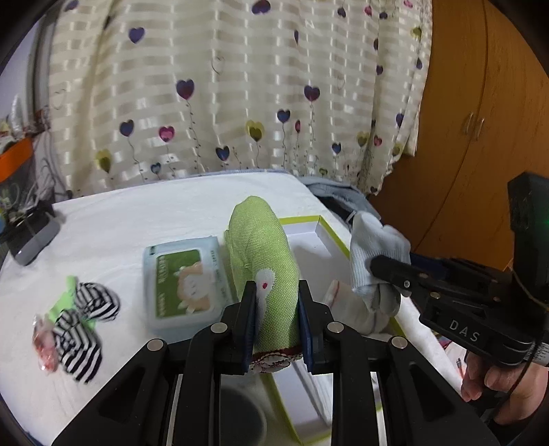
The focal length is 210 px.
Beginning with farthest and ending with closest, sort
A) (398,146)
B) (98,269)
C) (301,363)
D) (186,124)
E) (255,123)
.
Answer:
(398,146)
(255,123)
(186,124)
(98,269)
(301,363)

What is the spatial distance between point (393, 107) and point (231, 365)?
3.106ft

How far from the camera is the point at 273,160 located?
713 mm

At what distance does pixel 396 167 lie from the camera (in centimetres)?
86.2

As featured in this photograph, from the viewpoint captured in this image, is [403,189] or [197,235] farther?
[403,189]

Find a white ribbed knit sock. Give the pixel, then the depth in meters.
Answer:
[373,247], 0.161 meters

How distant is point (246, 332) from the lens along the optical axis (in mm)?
77

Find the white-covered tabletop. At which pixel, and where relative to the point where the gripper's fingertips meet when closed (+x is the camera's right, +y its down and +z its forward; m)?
(137, 213), offset (-0.257, -0.070, 0.205)

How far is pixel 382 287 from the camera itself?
15.4 cm

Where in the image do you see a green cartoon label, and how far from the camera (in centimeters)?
(183, 281), 17.7 centimeters

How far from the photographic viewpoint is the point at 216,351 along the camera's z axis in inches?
2.68

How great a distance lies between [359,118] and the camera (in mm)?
723

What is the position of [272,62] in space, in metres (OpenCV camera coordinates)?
(-0.005, -0.495, 0.470)

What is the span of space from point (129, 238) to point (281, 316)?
0.310 meters

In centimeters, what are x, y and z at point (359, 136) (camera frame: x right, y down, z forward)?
(36.2, -40.9, 78.2)

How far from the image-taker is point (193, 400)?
0.137ft

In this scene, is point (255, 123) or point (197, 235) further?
point (255, 123)

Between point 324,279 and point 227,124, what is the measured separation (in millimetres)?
509

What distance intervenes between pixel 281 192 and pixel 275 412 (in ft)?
1.305

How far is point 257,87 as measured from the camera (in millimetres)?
529
